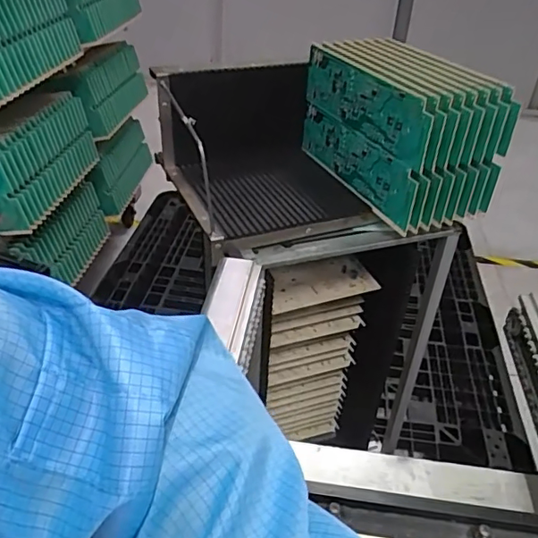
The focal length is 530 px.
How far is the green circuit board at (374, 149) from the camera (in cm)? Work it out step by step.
Edge pixels: (314, 45), (406, 231)
Real size ≈ 28.7 cm
Size in the image = √((406 − 314)² + (231 − 45)²) = 208 px
Distance from the camera = focal length × real size / size in the image = 530 × 28.7 / 208 = 73.1 cm
